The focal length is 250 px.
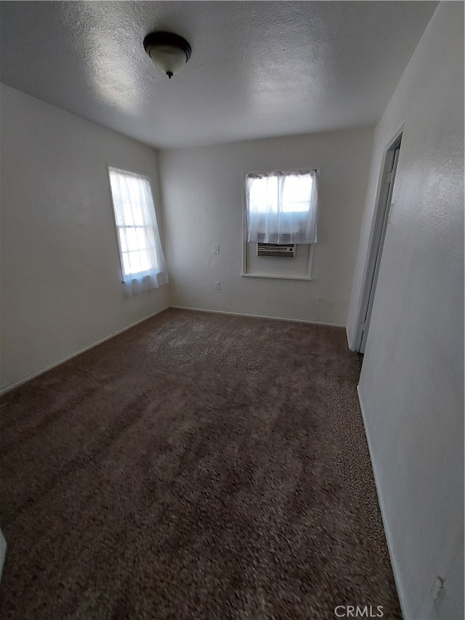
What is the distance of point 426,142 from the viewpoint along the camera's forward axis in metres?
1.15

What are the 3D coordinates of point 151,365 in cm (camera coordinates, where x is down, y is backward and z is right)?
(57, -254, -83)

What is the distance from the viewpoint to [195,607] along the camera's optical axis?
3.01 ft

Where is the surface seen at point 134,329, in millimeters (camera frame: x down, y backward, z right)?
(272, -3418, -1363)

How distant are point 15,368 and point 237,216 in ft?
9.93

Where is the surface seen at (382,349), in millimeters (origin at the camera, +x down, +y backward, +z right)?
(240, -1508, 917)

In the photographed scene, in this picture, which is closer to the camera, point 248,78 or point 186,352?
point 248,78

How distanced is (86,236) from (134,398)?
6.01 ft

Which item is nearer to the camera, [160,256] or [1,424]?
[1,424]

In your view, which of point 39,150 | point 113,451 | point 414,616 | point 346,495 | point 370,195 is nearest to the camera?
point 414,616

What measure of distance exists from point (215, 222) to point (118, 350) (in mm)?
2210

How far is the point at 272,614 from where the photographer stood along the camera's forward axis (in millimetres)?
896

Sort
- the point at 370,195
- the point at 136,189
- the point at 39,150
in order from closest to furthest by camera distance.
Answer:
the point at 39,150 < the point at 370,195 < the point at 136,189

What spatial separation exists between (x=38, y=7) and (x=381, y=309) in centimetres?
249

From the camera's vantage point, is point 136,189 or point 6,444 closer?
point 6,444

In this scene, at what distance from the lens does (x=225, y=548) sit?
3.57ft

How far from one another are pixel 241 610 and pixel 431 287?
1399 millimetres

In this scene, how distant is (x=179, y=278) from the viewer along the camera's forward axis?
4.13 metres

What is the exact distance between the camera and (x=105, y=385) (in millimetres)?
2221

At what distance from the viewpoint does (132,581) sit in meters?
0.98

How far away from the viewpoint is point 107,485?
136cm

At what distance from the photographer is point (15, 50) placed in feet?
4.97

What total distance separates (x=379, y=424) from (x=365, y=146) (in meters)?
2.99
